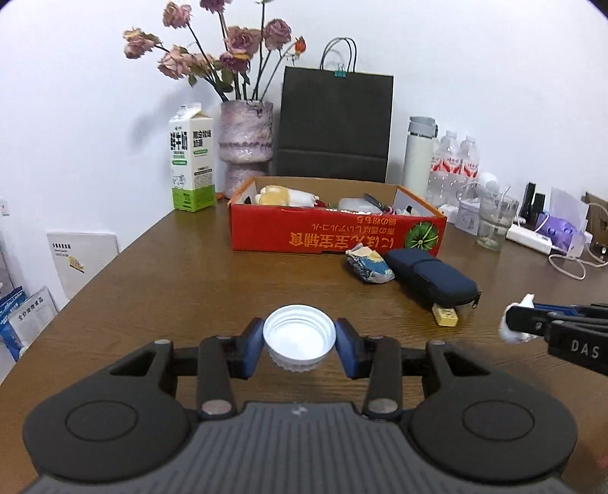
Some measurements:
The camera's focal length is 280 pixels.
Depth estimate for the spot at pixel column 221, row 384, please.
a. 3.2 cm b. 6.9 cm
b
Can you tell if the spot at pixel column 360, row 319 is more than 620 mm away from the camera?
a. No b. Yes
a
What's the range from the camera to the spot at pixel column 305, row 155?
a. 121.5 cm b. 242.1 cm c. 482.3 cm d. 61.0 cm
d
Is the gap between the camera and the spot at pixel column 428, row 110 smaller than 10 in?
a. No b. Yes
a
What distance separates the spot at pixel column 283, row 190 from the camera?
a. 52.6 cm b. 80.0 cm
a
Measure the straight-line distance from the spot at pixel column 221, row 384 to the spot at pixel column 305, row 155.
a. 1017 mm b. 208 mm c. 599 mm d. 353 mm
c
